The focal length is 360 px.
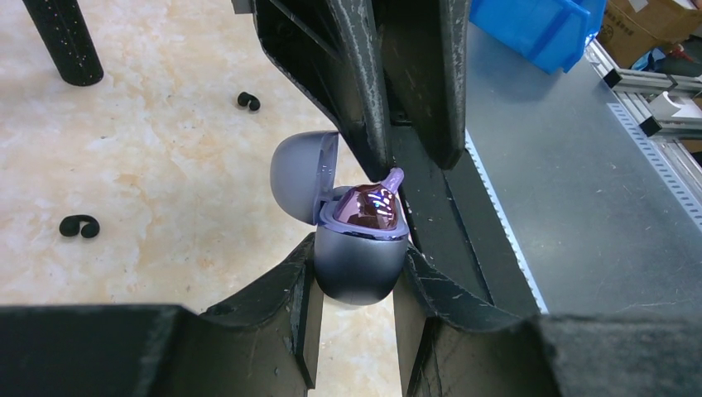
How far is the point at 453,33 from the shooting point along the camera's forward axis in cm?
10.4

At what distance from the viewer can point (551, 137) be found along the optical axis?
21.70 inches

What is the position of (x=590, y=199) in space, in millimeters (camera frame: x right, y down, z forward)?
(329, 2, 499)

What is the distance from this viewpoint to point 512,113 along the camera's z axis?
558mm

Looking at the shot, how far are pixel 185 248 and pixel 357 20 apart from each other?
0.935 feet

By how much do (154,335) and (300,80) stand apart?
114 millimetres

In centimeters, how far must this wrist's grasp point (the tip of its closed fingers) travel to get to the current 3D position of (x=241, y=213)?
23.1

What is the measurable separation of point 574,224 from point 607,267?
0.063 metres

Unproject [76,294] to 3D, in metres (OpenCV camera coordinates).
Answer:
(-0.219, 0.075, 0.276)

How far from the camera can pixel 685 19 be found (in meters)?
2.216

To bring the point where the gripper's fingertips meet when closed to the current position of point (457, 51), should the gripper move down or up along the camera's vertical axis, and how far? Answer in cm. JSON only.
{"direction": "up", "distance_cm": 6.3}

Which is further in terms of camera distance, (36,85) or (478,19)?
(478,19)

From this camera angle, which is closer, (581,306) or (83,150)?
(83,150)

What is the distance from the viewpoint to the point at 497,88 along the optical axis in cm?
58.5

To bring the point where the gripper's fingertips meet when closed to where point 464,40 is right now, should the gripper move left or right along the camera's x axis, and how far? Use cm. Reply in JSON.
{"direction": "right", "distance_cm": 3.2}

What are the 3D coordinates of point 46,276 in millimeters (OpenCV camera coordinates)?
(-243, 61, 277)

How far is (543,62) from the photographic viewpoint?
2.093 feet

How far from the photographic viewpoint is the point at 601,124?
612mm

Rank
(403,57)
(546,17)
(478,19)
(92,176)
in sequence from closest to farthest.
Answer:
(403,57), (92,176), (546,17), (478,19)

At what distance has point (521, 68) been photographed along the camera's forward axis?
0.639 m

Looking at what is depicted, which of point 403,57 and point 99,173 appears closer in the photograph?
point 403,57

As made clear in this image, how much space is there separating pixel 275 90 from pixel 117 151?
19.1 centimetres

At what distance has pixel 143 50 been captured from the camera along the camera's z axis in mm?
427

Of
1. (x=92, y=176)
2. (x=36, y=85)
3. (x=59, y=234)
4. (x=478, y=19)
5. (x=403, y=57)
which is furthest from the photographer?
(x=478, y=19)

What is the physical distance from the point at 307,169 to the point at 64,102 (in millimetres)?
398

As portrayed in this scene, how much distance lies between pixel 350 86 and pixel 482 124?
46.0cm

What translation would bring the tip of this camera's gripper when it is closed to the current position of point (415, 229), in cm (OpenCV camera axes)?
(6.5, 1.5, 24.7)
